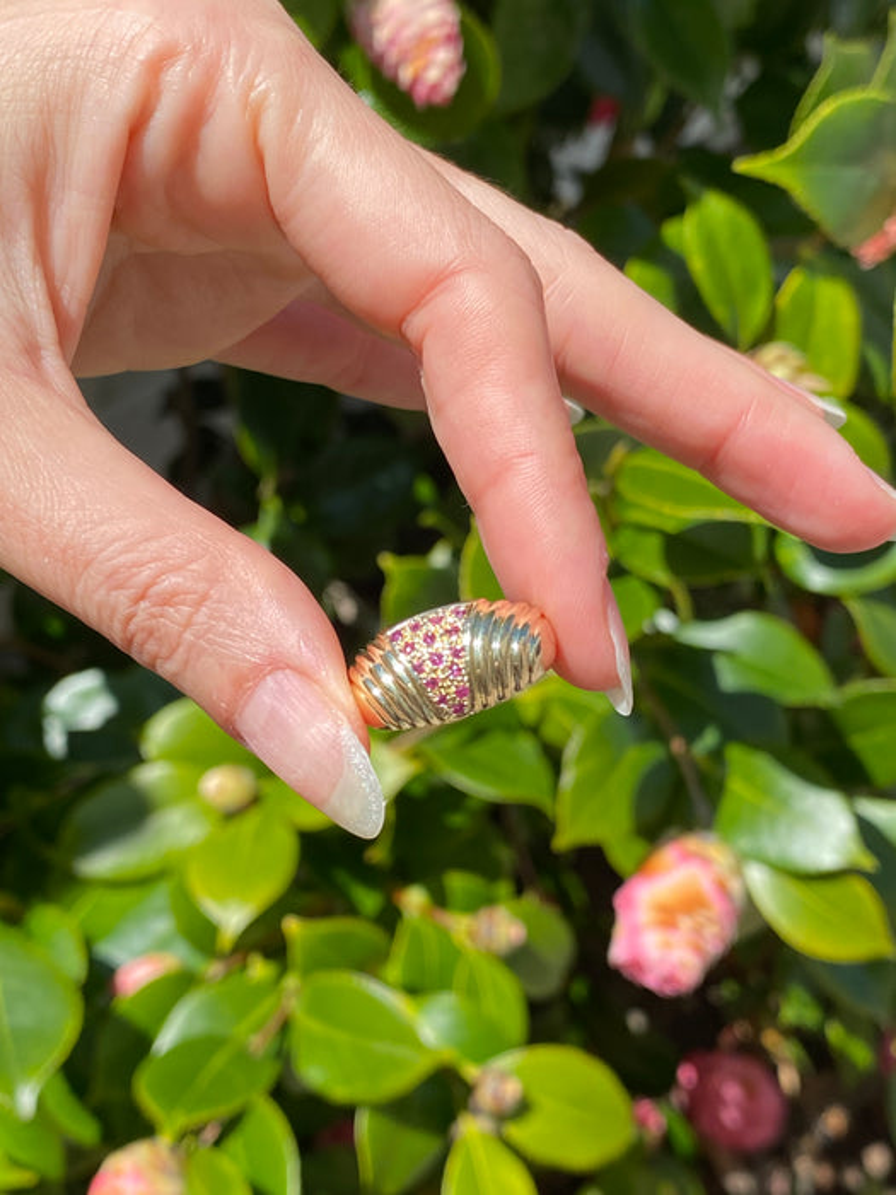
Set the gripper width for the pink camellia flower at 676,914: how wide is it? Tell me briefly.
The width of the pink camellia flower at 676,914 is 4.4 centimetres.
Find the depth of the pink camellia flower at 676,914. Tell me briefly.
The z-distance from the camera to the pink camellia flower at 676,914 is 46.2 centimetres.
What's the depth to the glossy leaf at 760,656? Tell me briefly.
Looking through the camera, the glossy leaf at 760,656 is about 48.7 centimetres away.
